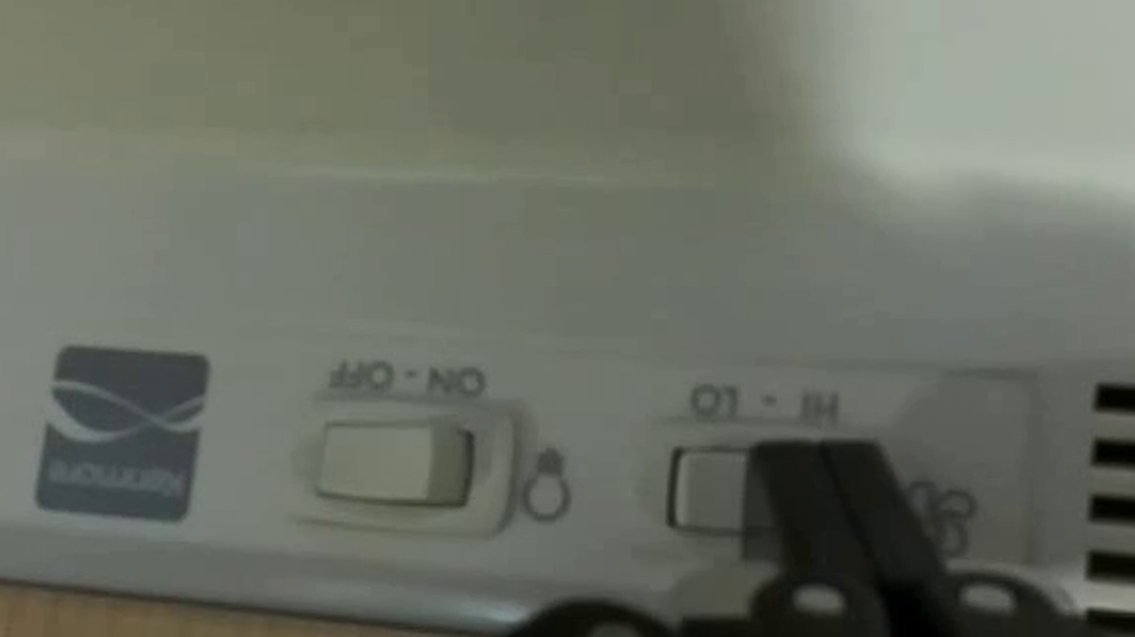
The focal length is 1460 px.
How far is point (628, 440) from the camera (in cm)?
18.4
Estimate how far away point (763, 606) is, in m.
0.13
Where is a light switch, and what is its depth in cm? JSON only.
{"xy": [383, 460], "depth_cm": 18.8}
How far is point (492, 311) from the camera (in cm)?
19.0
